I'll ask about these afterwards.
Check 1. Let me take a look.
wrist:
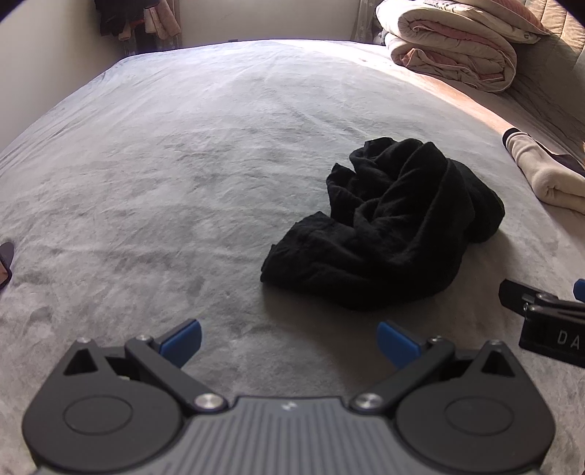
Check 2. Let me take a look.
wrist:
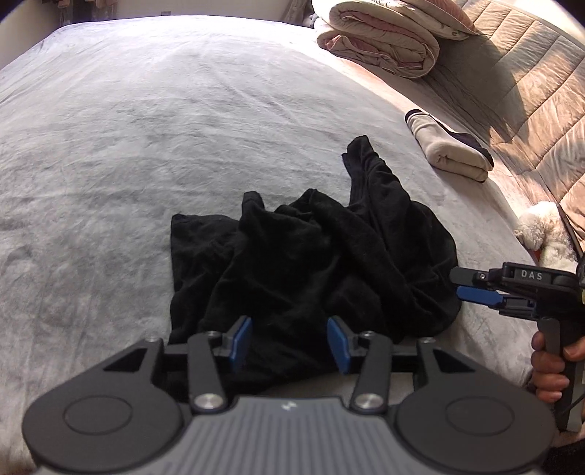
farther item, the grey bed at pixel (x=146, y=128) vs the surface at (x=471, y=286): The grey bed at pixel (x=146, y=128).
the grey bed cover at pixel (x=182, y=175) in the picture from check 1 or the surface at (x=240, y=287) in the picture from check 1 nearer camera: The surface at (x=240, y=287) in the picture from check 1.
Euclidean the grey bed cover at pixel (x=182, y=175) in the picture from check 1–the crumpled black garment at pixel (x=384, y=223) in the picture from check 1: 0.235 metres.
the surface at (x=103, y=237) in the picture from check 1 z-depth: 0.237 metres.
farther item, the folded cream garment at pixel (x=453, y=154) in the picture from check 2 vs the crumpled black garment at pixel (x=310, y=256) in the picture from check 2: The folded cream garment.
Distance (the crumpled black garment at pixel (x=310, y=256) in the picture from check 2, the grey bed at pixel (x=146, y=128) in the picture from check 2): 0.303 metres.
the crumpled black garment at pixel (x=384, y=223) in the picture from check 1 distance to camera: 0.177 metres.
